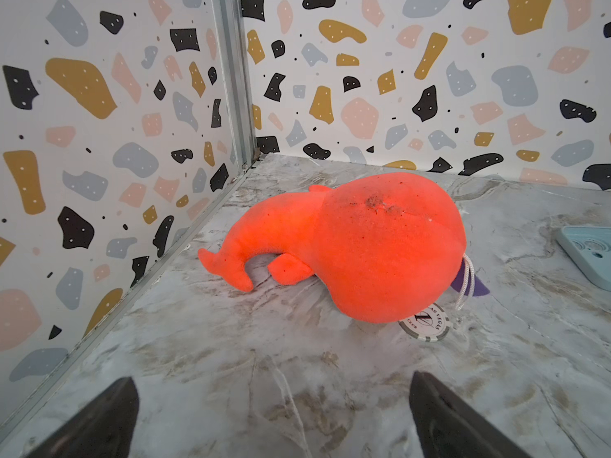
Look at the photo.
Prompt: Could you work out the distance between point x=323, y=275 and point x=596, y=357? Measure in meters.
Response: 0.199 m

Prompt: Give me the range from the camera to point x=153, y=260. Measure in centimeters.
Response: 35.8 cm

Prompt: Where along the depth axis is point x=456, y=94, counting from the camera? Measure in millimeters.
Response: 411 mm

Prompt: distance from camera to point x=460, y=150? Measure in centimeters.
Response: 44.9 cm

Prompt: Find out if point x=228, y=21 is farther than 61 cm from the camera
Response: no

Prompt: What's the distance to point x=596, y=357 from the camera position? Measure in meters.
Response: 0.221 m

